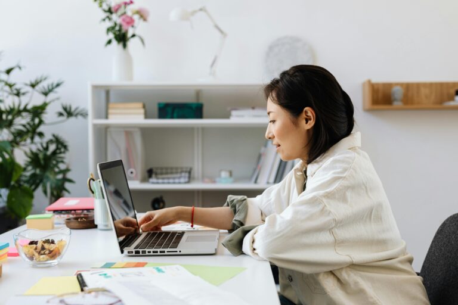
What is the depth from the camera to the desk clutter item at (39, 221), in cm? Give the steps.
Opposite edges: (25, 221), (53, 221)
Real size parallel to the image plane ≈ 9.2 cm
Size in pixels = 53 - 25 = 28 px
Focal length ≈ 480 px
Depth = focal length × real size / size in pixels = 480 × 9.2 / 28 = 157.7 cm
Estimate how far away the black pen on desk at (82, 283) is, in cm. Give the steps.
Opposite edges: (78, 273), (83, 291)
Real size parallel to the image plane ≈ 3.6 cm
Size in pixels = √((83 - 78)² + (291 - 273)²) = 19 px
Depth = focal length × real size / size in pixels = 480 × 3.6 / 19 = 90.9 cm
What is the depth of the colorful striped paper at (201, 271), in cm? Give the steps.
Opposite edges: (99, 266), (240, 273)
Real size parallel to the image plane ≈ 31.7 cm
Size in pixels = √((240 - 99)² + (273 - 266)²) = 141 px
Depth = focal length × real size / size in pixels = 480 × 31.7 / 141 = 107.9 cm
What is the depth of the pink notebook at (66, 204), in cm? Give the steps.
Opposite edges: (45, 207), (94, 206)
Real size parallel to the image plane ≈ 18.1 cm
Size in pixels = √((94 - 45)² + (207 - 206)²) = 49 px
Depth = focal length × real size / size in pixels = 480 × 18.1 / 49 = 177.3 cm
